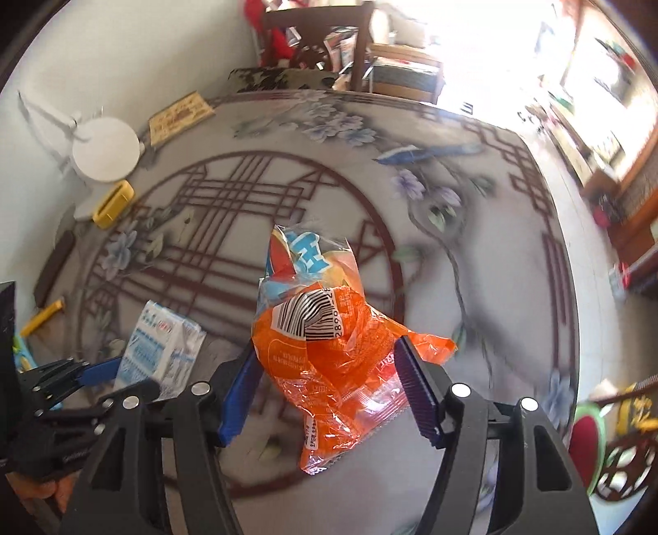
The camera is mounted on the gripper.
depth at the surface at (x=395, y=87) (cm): 147
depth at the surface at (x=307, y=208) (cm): 27
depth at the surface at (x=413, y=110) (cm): 37
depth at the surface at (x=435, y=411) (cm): 7
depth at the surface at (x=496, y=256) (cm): 23
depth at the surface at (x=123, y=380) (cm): 15
